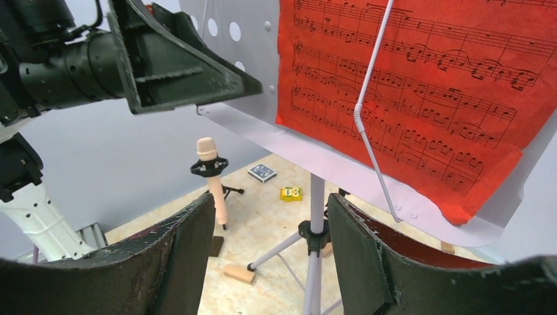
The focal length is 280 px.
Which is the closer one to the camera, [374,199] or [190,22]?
[374,199]

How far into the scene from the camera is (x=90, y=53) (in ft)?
0.799

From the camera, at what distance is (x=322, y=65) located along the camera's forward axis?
24.0 cm

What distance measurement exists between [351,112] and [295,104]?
61 millimetres

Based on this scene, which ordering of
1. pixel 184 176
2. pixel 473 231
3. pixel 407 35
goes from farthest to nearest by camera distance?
pixel 184 176
pixel 473 231
pixel 407 35

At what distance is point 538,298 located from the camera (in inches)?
1.39

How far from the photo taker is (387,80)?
8.17 inches

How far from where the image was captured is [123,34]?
0.204 meters

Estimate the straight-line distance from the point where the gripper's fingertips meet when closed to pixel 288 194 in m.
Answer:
0.766

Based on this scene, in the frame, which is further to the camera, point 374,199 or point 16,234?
point 16,234

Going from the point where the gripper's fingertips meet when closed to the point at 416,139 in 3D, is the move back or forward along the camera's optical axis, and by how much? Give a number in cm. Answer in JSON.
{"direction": "forward", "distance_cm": 6.6}

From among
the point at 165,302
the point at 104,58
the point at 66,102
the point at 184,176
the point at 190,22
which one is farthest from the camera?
the point at 184,176

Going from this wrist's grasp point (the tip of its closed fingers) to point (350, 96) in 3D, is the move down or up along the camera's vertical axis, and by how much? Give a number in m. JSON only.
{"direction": "up", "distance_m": 0.073}

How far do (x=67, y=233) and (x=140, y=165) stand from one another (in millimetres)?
385

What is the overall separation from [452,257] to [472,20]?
15.1 centimetres

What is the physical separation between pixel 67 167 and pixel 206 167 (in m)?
0.400

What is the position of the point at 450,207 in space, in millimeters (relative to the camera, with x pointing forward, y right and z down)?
(218, 133, 37)

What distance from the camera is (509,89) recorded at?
0.530 feet

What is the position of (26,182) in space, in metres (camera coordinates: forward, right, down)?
(0.468, -0.420, 0.038)

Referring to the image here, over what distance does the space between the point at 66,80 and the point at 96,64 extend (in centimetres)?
3.8

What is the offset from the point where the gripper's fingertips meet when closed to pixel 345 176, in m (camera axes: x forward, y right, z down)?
(0.110, 0.064, -0.005)

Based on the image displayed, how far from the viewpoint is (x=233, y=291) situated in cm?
65.5

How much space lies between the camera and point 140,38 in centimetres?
21.0

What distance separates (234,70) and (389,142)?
175 mm

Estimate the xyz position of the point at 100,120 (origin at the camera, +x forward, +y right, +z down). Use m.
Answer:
(0.763, -0.484, -0.106)

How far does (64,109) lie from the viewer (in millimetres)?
703

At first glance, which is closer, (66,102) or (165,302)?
(165,302)
